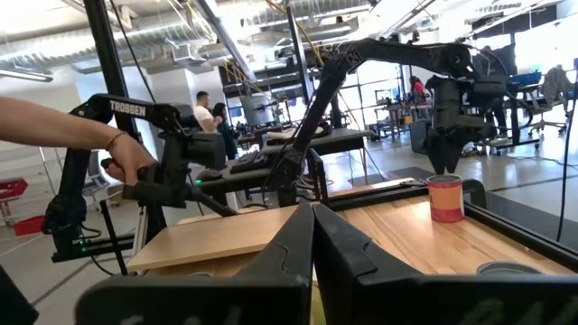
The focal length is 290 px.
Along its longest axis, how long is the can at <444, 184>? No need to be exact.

Approx. 98 millimeters.

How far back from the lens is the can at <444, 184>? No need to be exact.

Approx. 588 millimeters.

